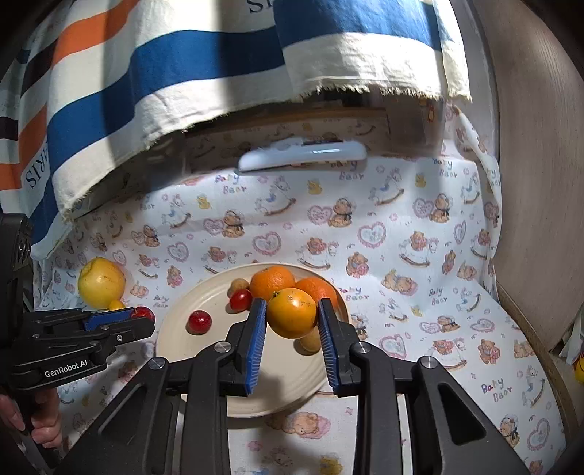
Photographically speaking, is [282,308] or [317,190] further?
[317,190]

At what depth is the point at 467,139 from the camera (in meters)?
0.21

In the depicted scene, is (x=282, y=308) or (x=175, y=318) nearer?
(x=282, y=308)

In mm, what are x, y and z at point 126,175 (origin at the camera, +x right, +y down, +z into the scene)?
(-334, -143, 343)

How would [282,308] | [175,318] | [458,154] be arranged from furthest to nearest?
1. [458,154]
2. [175,318]
3. [282,308]

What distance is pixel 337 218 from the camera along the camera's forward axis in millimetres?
259

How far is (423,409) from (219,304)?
9.85 inches

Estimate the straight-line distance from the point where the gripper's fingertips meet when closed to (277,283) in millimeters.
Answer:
96

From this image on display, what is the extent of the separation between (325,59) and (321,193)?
0.471 ft

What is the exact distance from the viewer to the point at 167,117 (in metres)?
0.16

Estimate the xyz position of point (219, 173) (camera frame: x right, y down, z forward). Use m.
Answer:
(-0.087, -0.088, 0.250)

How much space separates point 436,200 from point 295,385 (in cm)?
25.4

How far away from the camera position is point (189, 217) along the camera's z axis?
26.0 cm

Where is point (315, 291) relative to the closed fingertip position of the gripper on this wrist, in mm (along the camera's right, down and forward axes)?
(20, 5, 73)

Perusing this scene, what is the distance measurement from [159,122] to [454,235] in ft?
1.16

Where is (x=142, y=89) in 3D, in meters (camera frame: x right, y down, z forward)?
(-0.141, -0.148, 0.136)

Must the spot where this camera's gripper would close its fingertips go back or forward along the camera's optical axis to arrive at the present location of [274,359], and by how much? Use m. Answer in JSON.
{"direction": "forward", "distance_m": 0.056}

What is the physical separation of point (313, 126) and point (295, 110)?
0.175ft

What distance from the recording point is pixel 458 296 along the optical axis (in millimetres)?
246

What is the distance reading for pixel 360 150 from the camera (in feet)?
0.67

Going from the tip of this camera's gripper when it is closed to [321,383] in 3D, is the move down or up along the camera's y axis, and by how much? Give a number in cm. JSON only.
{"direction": "down", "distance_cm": 6.0}

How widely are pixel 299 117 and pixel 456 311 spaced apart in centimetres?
37.6

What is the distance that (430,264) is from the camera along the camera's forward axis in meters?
0.24

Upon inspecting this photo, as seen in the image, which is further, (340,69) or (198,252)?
(198,252)

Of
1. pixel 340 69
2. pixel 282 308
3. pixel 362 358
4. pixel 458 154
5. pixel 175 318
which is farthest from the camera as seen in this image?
pixel 458 154

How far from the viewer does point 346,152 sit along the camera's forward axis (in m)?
0.21

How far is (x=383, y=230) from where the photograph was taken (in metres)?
0.26
